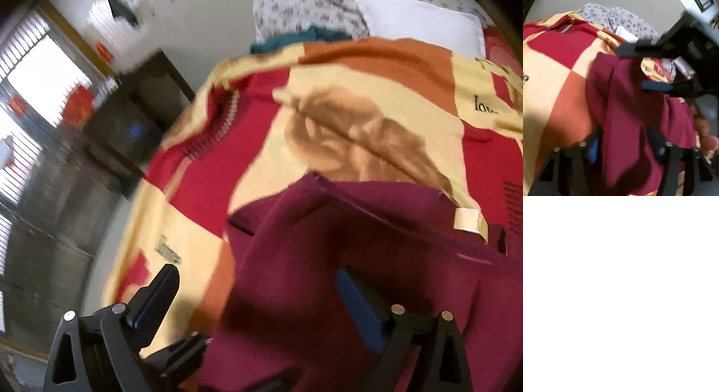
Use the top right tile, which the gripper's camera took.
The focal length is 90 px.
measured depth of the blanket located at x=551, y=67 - 10.1 centimeters
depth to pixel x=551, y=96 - 8.8 centimeters
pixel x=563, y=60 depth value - 11.9 centimeters
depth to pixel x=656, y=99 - 18.2 centimeters
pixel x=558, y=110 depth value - 8.7 centimeters
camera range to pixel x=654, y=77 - 45.5 centimeters
